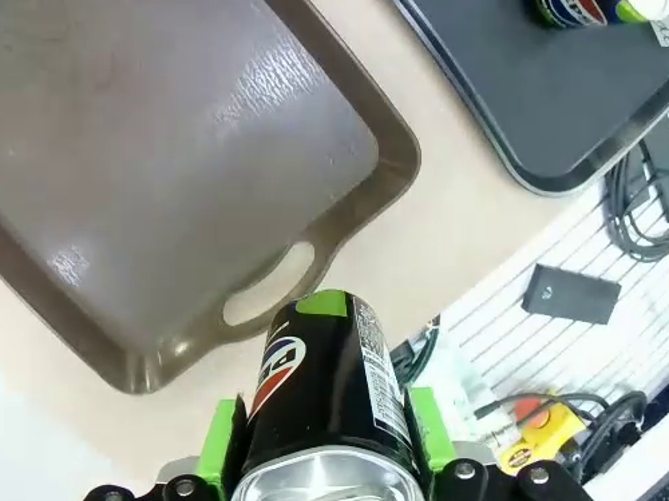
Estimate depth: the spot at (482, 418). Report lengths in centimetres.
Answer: 57.6 cm
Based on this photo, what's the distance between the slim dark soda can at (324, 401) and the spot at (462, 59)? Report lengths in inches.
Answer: 11.3 in
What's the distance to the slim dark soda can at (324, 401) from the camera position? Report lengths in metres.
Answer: 0.115 m
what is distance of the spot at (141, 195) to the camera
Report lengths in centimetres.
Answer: 31.8 cm
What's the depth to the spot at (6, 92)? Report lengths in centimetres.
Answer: 27.6 cm
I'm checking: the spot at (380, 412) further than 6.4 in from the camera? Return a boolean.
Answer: false
